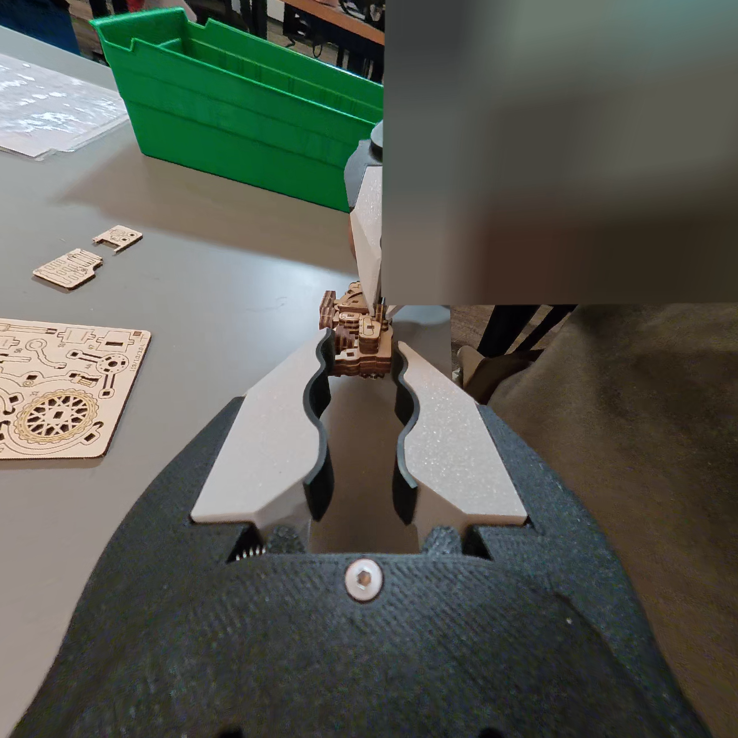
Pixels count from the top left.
Operator: The model near 361,343 to point 146,165, how far? No need to be exact. Answer in a sentence.
Robot: That's roughly 382 mm.
Operator: What's the distance from my viewpoint to the desk near 223,287? No need to be exact. Answer in a sentence.
Robot: It's roughly 263 mm from the lens.
Operator: How much distance separates the camera from the model near 361,343? No need to be exact. Answer in a sentence.
Robot: I'd say 139 mm.
Operator: Which is the closer of the two, point 146,165 or point 362,146? Answer in a sentence.
Robot: Point 362,146 is nearer.
Operator: the depth at point 109,97? No need to be exact. Tell me briefly.
Robot: Roughly 409 mm from the viewpoint.
Operator: Point 362,146 from the desk near 223,287, distance? No need to be exact. Tell me briefly.
Robot: Best guess: 154 mm.
